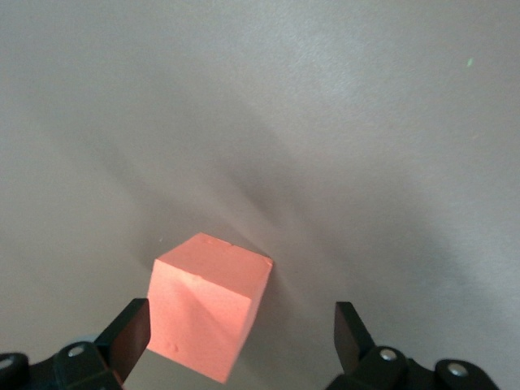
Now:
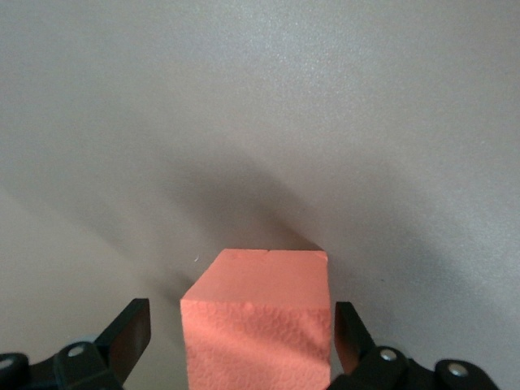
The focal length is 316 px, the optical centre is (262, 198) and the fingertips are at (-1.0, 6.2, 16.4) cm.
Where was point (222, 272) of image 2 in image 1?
[191, 249]
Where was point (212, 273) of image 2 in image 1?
[184, 247]
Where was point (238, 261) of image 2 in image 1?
[206, 245]
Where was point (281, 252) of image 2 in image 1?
[240, 249]
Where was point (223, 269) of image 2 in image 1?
[193, 247]
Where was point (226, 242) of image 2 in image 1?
[202, 228]
